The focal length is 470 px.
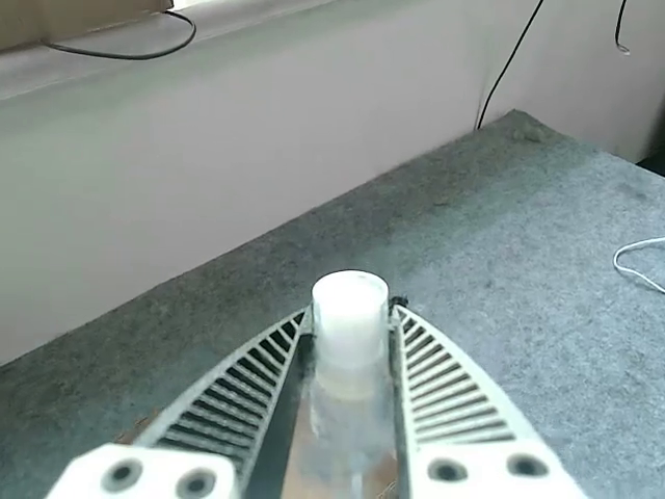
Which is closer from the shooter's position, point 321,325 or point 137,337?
point 321,325

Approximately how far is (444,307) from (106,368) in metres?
0.327

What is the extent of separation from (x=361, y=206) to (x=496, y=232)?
0.163m

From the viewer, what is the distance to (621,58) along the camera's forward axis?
83.0 cm

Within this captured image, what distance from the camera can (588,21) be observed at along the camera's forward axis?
714mm

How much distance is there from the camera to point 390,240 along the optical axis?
1.760 ft

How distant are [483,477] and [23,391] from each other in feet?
1.575

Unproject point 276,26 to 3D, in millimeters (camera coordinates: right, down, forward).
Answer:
(-51, -206, 438)

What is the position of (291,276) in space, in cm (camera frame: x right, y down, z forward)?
(-4.3, 3.0, 50.8)

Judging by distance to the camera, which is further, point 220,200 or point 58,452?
point 220,200

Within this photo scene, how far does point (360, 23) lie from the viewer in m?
0.488

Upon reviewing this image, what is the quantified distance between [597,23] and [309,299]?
0.646 metres

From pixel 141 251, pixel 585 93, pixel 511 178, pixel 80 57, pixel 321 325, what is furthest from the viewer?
pixel 585 93

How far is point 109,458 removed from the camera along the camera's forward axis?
7.6 cm

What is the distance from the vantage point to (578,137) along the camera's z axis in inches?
34.91

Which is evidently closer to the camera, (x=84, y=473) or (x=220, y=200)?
(x=84, y=473)

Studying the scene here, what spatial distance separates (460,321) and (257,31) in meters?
0.329

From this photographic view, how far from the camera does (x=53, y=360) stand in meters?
0.453

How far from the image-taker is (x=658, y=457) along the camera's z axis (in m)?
0.345

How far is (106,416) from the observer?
40.6 cm

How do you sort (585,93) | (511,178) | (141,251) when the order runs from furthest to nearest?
(585,93)
(511,178)
(141,251)

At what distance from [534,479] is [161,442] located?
0.205 ft

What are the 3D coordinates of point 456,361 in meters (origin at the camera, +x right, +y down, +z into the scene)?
(0.028, 0.025, 0.106)
